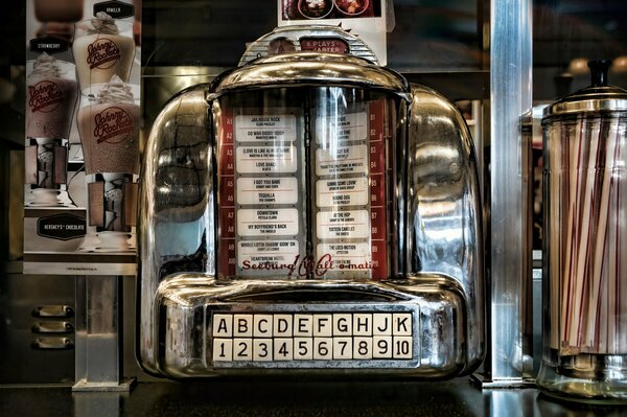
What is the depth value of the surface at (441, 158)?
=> Approximately 100.2 cm.
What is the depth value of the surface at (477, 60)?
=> Approximately 118.5 cm.
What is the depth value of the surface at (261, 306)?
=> Approximately 92.0 cm.
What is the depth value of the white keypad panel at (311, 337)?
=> Approximately 91.6 cm.
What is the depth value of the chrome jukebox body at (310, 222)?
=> Approximately 96.7 cm.
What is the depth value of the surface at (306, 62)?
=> Approximately 94.6 cm.
